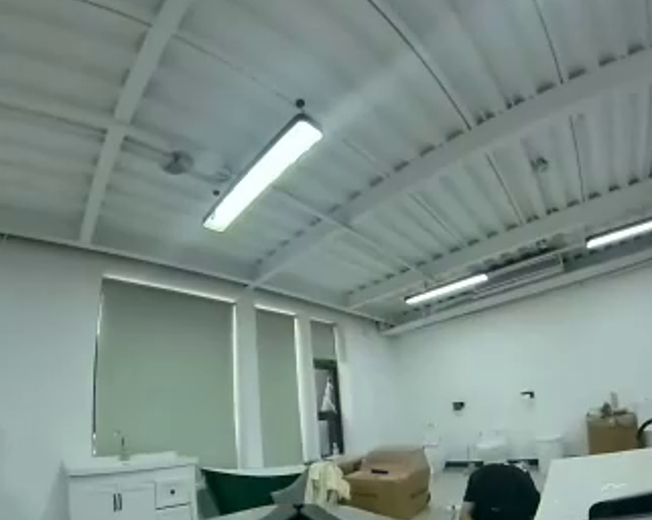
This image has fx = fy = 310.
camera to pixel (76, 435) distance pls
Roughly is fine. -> approx. 1.7 m
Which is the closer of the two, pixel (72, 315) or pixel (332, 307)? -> pixel (72, 315)
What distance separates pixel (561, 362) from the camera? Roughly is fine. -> approx. 3.7 m
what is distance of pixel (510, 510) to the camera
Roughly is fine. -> approx. 1.4 m
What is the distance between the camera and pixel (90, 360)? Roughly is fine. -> approx. 2.1 m
